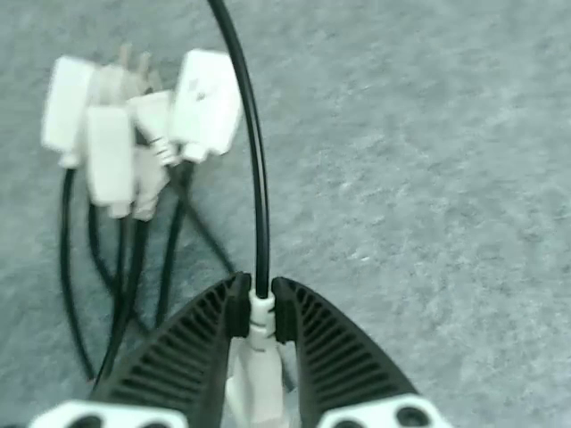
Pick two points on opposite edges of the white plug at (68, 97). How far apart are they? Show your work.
Actual size ≈ 4.8 cm
Endpoints: (59, 151), (76, 58)
Apparent size = √((76 - 59)² + (151 - 58)²) = 95 px
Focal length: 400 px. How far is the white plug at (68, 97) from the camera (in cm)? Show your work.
Distance = focal length · actual size / apparent size = 400 · 4.8 / 95 = 20.2 cm
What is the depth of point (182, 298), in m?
0.213
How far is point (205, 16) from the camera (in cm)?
22.8
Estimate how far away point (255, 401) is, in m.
0.135
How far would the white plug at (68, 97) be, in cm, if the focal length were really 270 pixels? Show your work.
Distance = focal length · actual size / apparent size = 270 · 4.8 / 95 = 13.6 cm
